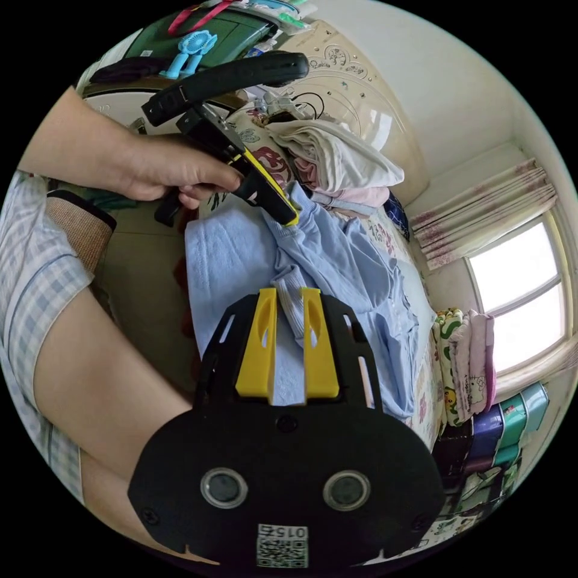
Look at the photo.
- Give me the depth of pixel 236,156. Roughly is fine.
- about 5 inches
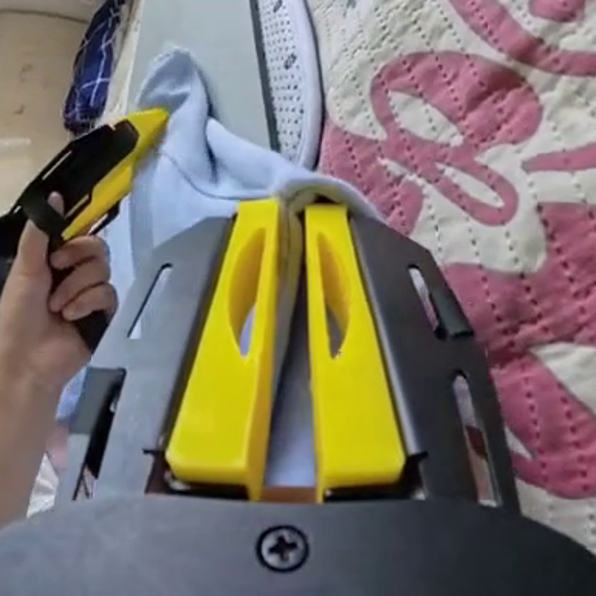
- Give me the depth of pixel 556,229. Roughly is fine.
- about 5 inches
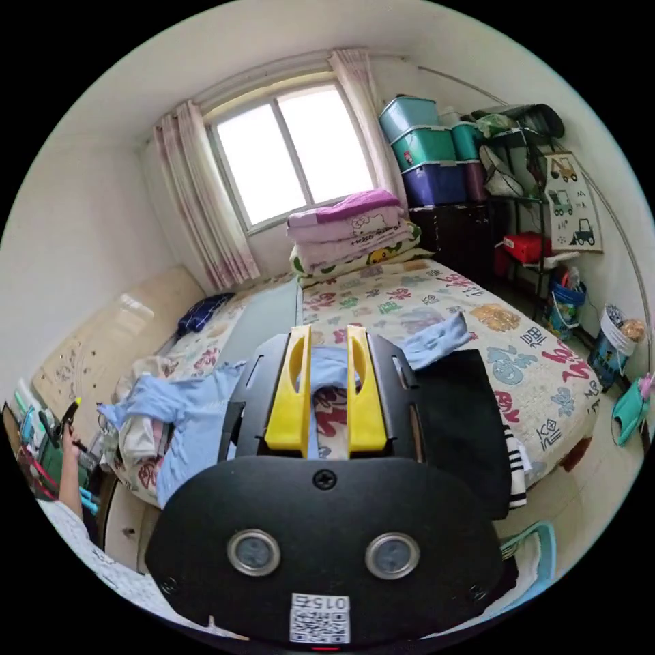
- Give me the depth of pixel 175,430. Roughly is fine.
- about 24 inches
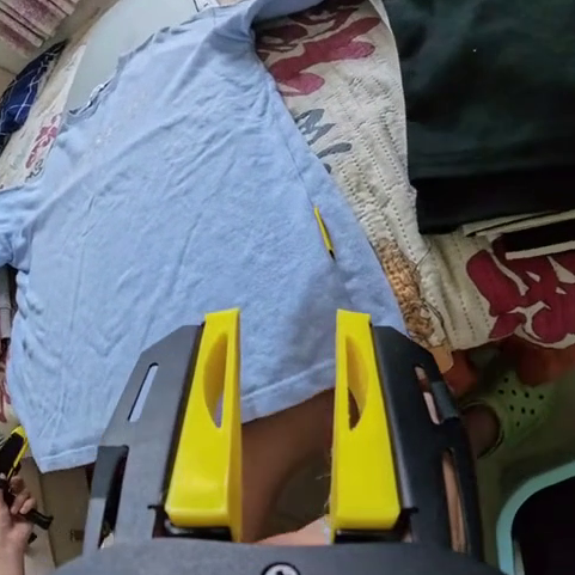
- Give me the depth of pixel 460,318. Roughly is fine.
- about 10 inches
